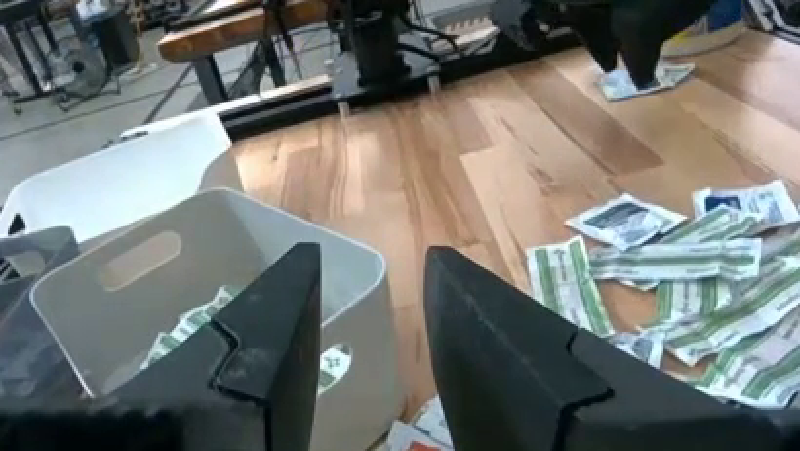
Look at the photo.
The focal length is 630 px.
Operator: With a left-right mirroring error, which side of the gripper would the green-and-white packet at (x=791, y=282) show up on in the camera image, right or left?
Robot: left
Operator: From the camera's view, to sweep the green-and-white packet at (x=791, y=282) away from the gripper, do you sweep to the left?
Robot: no
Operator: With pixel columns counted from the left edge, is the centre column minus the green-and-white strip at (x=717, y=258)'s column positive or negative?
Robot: negative
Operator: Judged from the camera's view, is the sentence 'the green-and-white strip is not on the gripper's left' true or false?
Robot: true
